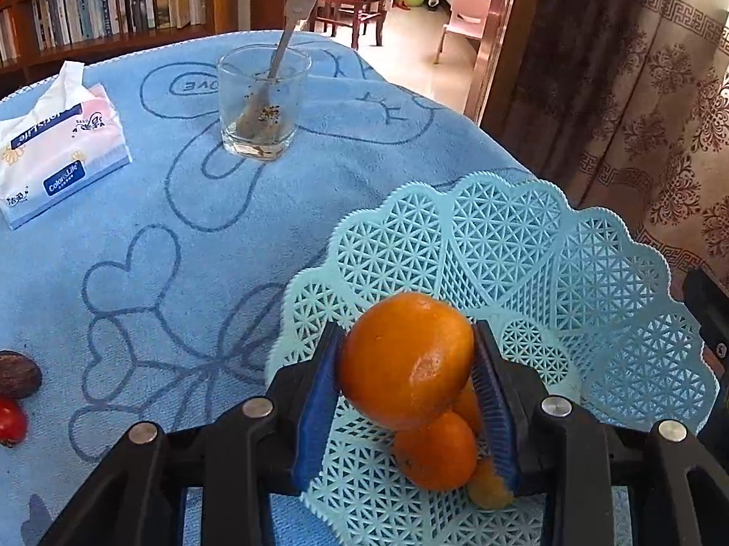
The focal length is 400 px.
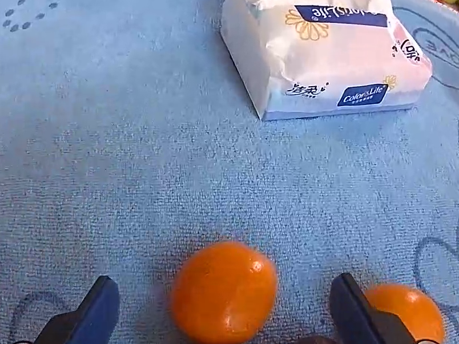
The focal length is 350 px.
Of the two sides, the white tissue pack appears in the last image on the right.
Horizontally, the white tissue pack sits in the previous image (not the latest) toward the left.
